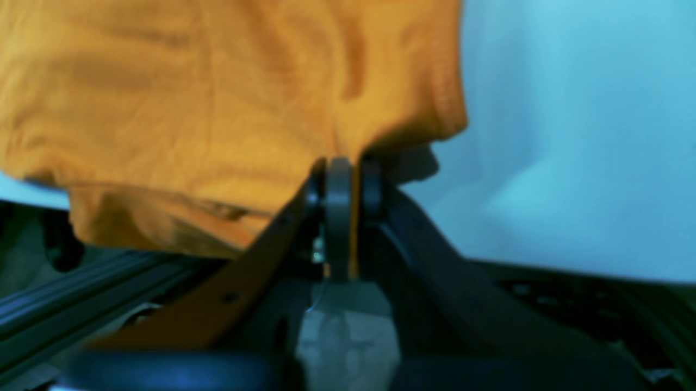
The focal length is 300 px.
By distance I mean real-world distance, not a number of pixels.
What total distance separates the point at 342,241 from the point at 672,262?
13.7cm

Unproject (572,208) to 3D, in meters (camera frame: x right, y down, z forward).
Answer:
(0.094, 0.005, 0.124)

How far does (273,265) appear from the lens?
68mm

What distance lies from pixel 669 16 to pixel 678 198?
0.224 ft

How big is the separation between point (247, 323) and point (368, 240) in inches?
2.05

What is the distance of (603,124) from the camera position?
0.382 feet

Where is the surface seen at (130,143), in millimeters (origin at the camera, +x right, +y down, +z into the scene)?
(-120, -29, 163)

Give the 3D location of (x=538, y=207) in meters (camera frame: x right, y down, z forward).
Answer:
(0.081, 0.005, 0.128)

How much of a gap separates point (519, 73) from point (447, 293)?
4.14 inches

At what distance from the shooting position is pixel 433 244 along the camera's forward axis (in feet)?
0.240

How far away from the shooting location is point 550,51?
116 mm

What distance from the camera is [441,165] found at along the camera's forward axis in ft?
0.441

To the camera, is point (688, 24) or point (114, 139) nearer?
point (688, 24)

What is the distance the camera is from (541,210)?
127 millimetres

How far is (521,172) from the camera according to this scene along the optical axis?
127 millimetres

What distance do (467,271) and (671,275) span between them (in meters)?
0.120

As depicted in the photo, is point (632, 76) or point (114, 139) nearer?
point (632, 76)

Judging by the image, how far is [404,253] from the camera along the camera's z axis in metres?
0.073

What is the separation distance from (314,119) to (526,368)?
120 mm

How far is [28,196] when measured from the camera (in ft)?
0.628
